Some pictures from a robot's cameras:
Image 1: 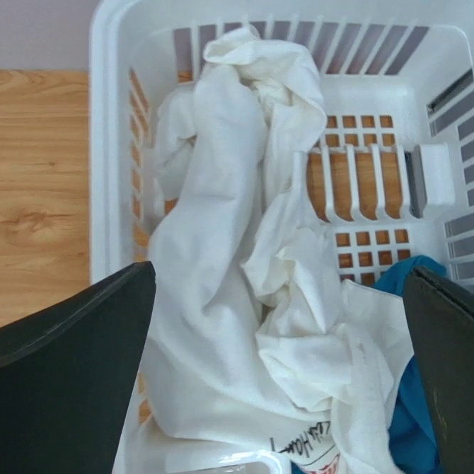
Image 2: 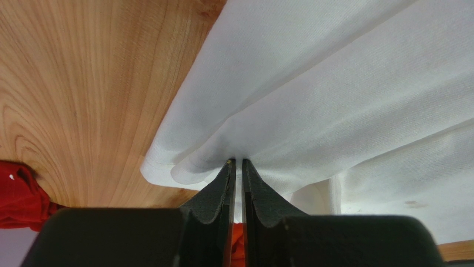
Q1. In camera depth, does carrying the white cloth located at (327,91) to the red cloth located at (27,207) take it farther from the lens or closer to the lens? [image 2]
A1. farther

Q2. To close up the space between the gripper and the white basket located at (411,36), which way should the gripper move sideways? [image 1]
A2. right

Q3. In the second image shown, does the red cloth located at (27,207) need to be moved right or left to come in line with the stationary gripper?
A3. right

